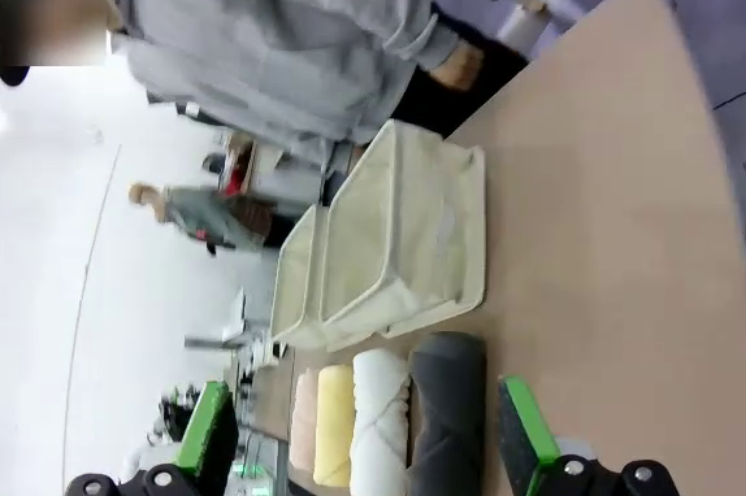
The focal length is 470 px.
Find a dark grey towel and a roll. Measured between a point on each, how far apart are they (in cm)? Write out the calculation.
Dark grey towel: at (449, 361), depth ≈ 49.6 cm
Roll: at (380, 372), depth ≈ 63.5 cm
Gap in the image plane ≈ 8.3 cm
Depth gap = 63.5 - 49.6 = 13.9 cm
Total distance = √(gap in the image plane² + depth gap²) = √(8.3² + 13.9²) = 16.2 cm
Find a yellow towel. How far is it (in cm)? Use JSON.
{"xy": [337, 408], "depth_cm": 79.0}
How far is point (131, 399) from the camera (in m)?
4.521
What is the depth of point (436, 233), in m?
0.540
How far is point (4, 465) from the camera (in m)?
3.421
